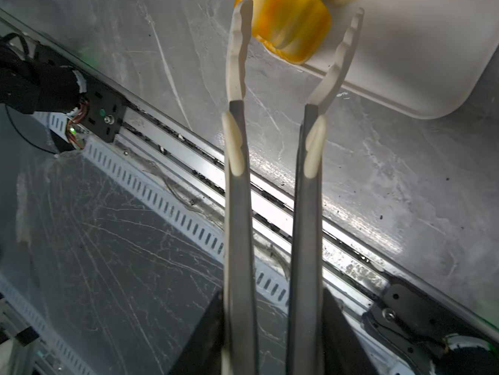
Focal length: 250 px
Along the gripper's pointing direction, the white tray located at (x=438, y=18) lies ahead of the fingertips by 20.3cm.
The side offset from the fingertips to the white tray works out to 15.9cm to the right.
Judging by the wrist camera, the tool tip reaches alignment with the white tray by moving up.
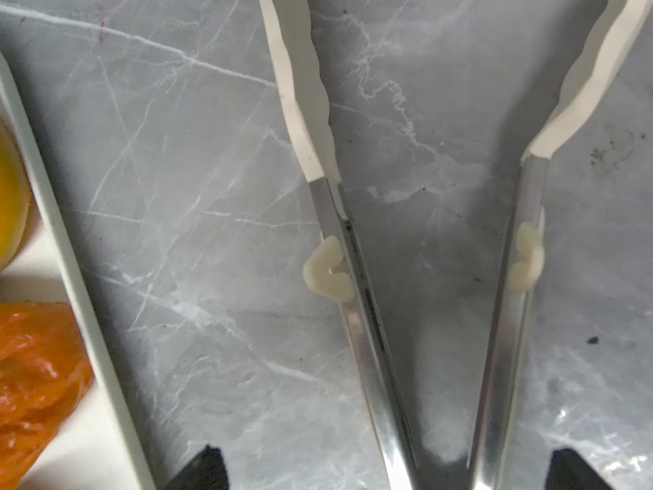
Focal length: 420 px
Along the gripper's pointing direction, the white tray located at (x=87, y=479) lies ahead of the fingertips by 4.8cm.
The side offset from the fingertips to the white tray works out to 11.8cm to the left.
Judging by the wrist camera, the tool tip reaches alignment with the white tray by moving down.
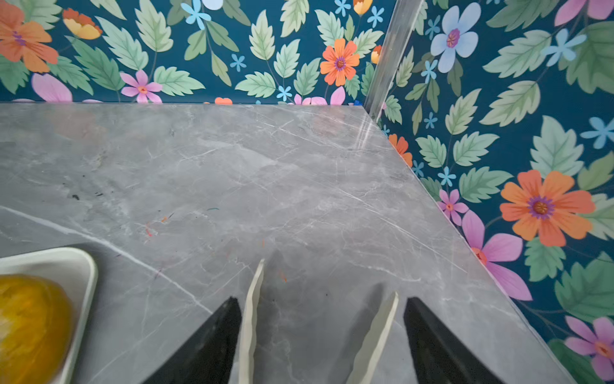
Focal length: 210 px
Along the gripper's pointing direction, the white tray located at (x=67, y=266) lies ahead of the fingertips by 7.9cm.
The side offset from the fingertips to the white tray works out to 22.0cm to the left.
